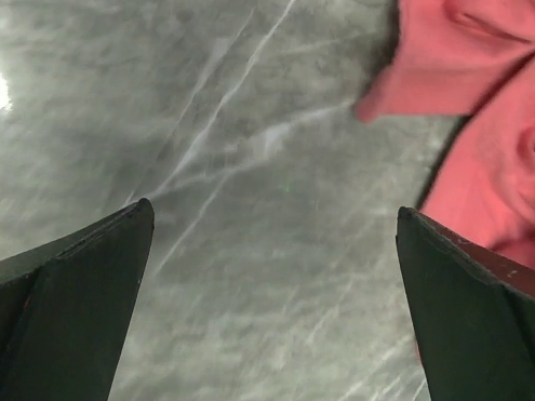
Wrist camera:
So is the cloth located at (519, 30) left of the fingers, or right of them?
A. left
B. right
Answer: B
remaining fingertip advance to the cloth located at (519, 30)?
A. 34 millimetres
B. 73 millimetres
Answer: B
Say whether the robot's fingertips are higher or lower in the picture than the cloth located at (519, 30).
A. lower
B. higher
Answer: A
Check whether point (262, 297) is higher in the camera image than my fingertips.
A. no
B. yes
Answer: A
